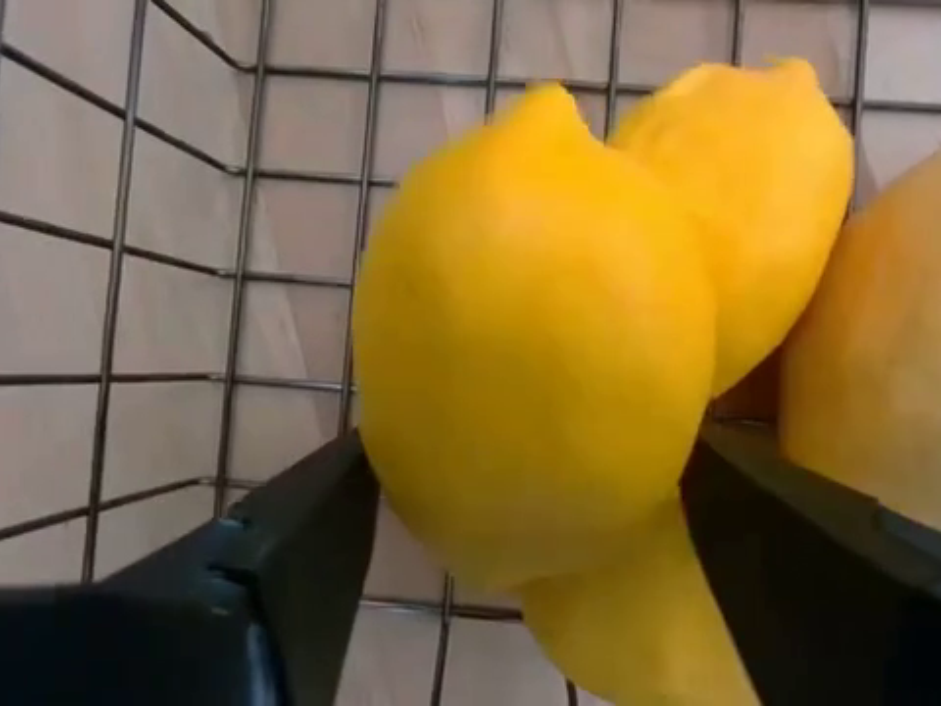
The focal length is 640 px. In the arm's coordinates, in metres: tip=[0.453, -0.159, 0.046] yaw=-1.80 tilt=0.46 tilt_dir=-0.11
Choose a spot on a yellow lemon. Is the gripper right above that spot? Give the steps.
Yellow lemon: at (534, 302)
Going straight down, the gripper lands at: (523, 459)
Offset right in the image ≈ 0.000 m
Offset up in the image ≈ 0.022 m
Image right, in the arm's axes = (cos(yaw), sin(yaw)) = (cos(-1.80), sin(-1.80)) = (-0.227, -0.974)
Image up, in the arm's axes = (-sin(yaw), cos(yaw)) = (0.974, -0.227)
Move = offset right × image right + offset up × image up = 0.000 × (-0.227, -0.974) + 0.022 × (0.974, -0.227) = (0.021, -0.005) m
Target = tip + move = (0.453, -0.159) + (0.021, -0.005) = (0.474, -0.164) m
Length of the move = √(0.021² + (-0.005)²) = 0.022 m
Lined up (within 0.02 m)? 0.022 ≥ 0.02, so no
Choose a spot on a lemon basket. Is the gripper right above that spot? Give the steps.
Lemon basket: at (102, 187)
Going straight down, the gripper lands at: (523, 459)
Offset right in the image ≈ -0.107 m
Offset up in the image ≈ 0.065 m
Image right, in the arm's axes = (cos(yaw), sin(yaw)) = (cos(-1.80), sin(-1.80)) = (-0.227, -0.974)
Image up, in the arm's axes = (-sin(yaw), cos(yaw)) = (0.974, -0.227)
Move = offset right × image right + offset up × image up = -0.107 × (-0.227, -0.974) + 0.065 × (0.974, -0.227) = (0.088, 0.089) m
Target = tip + move = (0.453, -0.159) + (0.088, 0.089) = (0.541, -0.070) m
Length of the move = √(0.088² + 0.089²) = 0.125 m
Lined up (within 0.02 m)? 0.125 ≥ 0.02, so no
